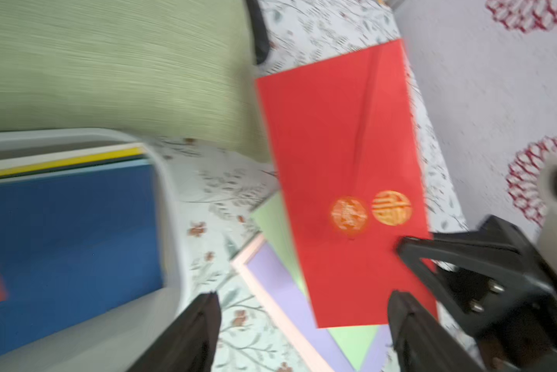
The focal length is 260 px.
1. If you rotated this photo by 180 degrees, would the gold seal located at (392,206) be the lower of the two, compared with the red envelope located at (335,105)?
no
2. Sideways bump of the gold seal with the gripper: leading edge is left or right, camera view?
right
